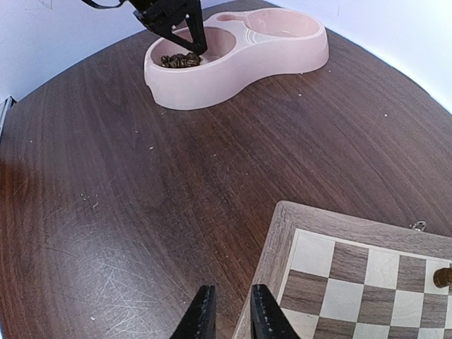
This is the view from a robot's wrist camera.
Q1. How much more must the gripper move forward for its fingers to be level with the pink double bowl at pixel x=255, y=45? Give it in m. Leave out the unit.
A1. 0.266

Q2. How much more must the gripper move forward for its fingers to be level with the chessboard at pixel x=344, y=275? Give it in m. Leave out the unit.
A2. 0.046

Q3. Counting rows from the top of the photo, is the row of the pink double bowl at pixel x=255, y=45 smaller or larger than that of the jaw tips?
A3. smaller

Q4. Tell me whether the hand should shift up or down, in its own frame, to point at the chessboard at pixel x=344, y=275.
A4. down

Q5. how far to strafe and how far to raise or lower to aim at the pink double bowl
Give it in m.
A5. right by 0.031, up by 0.119

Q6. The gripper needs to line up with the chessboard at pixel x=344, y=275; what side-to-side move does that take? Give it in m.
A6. right by 0.085

